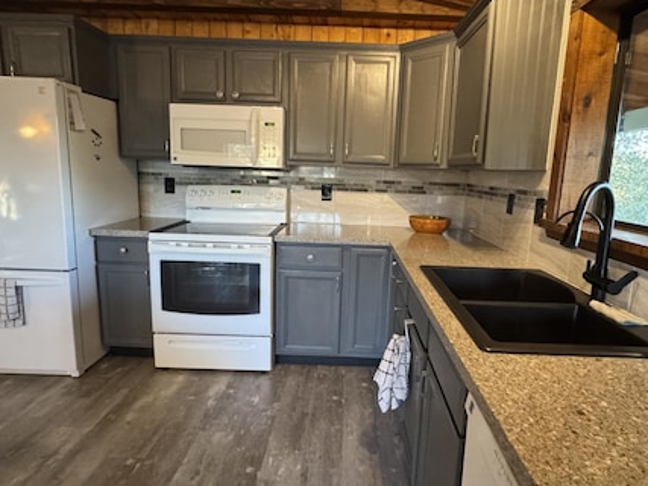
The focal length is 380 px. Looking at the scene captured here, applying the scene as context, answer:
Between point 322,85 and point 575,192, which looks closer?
point 575,192

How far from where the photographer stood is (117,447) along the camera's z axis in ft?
6.31

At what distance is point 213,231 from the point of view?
8.48 ft

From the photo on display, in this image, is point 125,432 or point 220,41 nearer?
point 125,432

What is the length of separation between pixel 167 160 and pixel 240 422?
1.89 metres

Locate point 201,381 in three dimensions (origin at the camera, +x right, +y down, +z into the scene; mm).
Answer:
(-764, 870, 2482)

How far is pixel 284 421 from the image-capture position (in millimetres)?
2103

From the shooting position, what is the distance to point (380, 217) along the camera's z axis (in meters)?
3.03

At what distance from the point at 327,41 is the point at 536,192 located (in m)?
1.79

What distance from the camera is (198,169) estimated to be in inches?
121

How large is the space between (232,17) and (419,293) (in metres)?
2.61

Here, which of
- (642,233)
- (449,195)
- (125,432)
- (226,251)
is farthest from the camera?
(449,195)

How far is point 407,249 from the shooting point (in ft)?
6.91

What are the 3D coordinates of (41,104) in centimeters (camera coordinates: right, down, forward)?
(-157, -78, 221)

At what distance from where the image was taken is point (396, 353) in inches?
65.6

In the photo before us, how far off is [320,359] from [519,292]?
59.2 inches

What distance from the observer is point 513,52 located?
65.8 inches

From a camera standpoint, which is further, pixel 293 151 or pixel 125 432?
pixel 293 151

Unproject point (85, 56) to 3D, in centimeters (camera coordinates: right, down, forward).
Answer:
(-154, -122, 255)

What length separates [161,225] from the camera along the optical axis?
2812 millimetres

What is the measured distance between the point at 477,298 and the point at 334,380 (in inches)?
48.2

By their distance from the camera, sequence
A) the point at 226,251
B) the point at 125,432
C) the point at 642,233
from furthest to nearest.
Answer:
1. the point at 226,251
2. the point at 125,432
3. the point at 642,233

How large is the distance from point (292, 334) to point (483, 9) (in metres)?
2.21
